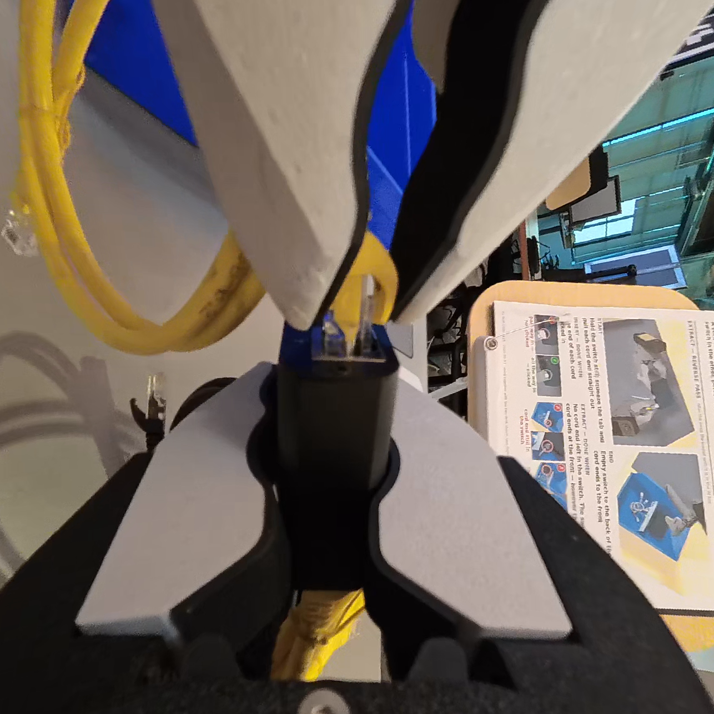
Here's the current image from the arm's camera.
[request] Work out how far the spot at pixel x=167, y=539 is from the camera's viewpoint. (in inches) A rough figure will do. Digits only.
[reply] 3
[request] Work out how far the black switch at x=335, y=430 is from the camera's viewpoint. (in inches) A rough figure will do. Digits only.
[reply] 3
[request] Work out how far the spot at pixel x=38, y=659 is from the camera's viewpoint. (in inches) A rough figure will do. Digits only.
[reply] 2
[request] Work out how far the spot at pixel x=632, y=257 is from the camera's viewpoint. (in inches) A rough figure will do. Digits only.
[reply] 75
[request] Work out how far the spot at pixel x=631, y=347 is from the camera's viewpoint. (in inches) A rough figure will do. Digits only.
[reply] 18
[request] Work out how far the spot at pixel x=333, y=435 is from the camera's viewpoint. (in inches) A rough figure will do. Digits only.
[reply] 3
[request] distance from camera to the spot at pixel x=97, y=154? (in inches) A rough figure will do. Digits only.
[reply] 9
